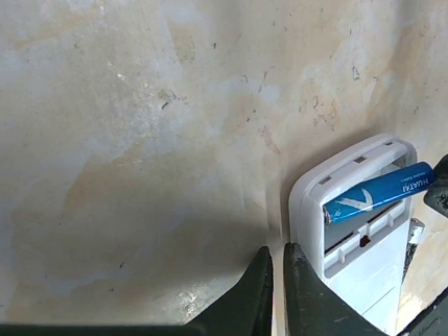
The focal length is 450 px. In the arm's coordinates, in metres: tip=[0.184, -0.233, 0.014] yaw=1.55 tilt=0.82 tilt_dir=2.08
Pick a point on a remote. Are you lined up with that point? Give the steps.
Remote: pixel (352, 249)
Where the gripper would land if lowered vertically: (270, 248)
Offset right in the picture ≈ 0.027 m
Offset up in the picture ≈ -0.006 m
Picture right, in the arm's axes = (cos(yaw), sin(yaw)) = (cos(1.55), sin(1.55)) = (0.021, 1.000)
Picture up, in the arm's axes = (-sin(yaw), cos(yaw)) = (-1.000, 0.021)
Move = offset right × picture right + offset up × picture up = 0.027 × (0.021, 1.000) + (-0.006) × (-1.000, 0.021) = (0.007, 0.027) m
New position = tip + move = (0.184, -0.233) + (0.007, 0.027) = (0.191, -0.206) m
Length of the move = √(0.007² + 0.027²) = 0.028 m
Lined up (within 0.02 m)? 0.028 ≥ 0.02, so no
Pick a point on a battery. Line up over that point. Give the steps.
Battery: pixel (377, 193)
Where the gripper would land if lowered vertically: (270, 248)
Offset right in the picture ≈ 0.031 m
Offset up in the picture ≈ 0.017 m
Picture right, in the arm's axes = (cos(yaw), sin(yaw)) = (cos(1.55), sin(1.55)) = (0.021, 1.000)
Picture up, in the arm's axes = (-sin(yaw), cos(yaw)) = (-1.000, 0.021)
Move = offset right × picture right + offset up × picture up = 0.031 × (0.021, 1.000) + 0.017 × (-1.000, 0.021) = (-0.016, 0.031) m
New position = tip + move = (0.184, -0.233) + (-0.016, 0.031) = (0.168, -0.202) m
Length of the move = √((-0.016)² + 0.031²) = 0.035 m
Lined up already (within 0.02 m)? 0.035 ≥ 0.02, so no
